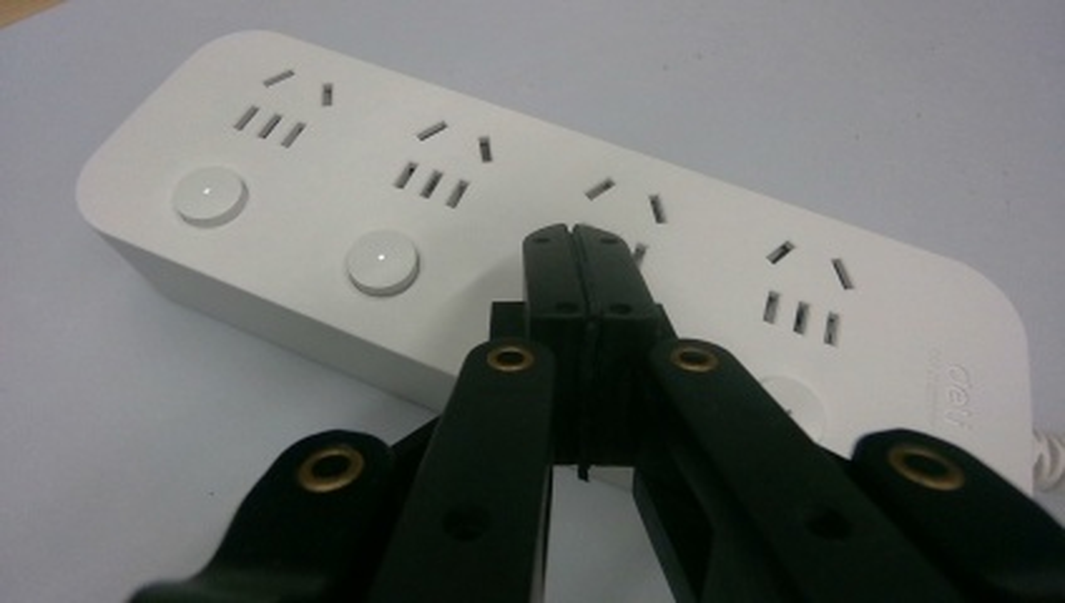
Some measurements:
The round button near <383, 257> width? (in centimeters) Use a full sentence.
Width-wise, the round button near <383, 257> comes in at 1.4cm.

